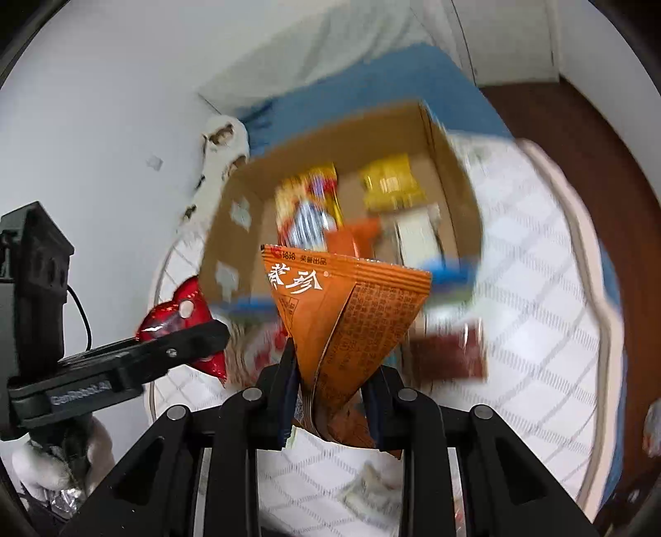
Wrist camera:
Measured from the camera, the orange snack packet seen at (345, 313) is 88 mm away.
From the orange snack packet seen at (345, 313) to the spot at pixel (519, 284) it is 288 mm.
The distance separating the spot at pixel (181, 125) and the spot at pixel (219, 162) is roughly 425 mm.
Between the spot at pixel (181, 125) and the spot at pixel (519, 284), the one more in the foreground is the spot at pixel (519, 284).
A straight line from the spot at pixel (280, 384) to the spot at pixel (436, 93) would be 1132 mm long.
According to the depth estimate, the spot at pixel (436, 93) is 770 mm from the camera.
